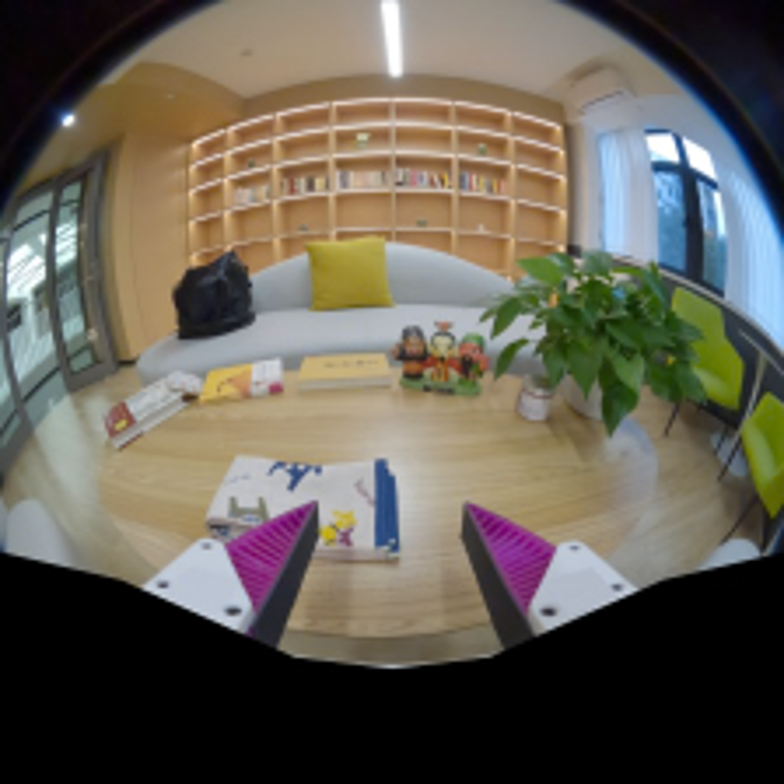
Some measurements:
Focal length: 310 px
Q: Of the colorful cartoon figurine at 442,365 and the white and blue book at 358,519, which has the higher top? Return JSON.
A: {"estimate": "colorful cartoon figurine"}
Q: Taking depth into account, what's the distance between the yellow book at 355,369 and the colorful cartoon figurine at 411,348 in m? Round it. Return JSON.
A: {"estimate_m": 0.14}
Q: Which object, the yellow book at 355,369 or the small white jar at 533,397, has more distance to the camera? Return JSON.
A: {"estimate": "yellow book"}
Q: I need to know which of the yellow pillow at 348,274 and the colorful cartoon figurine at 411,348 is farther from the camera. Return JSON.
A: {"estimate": "yellow pillow"}
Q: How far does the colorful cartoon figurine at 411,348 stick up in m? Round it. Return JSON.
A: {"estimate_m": 0.12}
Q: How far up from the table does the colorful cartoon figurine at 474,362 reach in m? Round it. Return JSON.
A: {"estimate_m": 0.11}
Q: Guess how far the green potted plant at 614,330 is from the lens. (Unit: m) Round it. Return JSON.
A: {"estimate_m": 0.36}
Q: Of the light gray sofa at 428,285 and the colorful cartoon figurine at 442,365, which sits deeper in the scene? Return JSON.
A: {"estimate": "light gray sofa"}
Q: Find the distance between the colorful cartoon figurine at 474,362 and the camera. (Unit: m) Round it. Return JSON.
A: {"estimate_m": 0.61}
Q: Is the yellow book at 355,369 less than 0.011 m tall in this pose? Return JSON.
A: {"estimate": false}
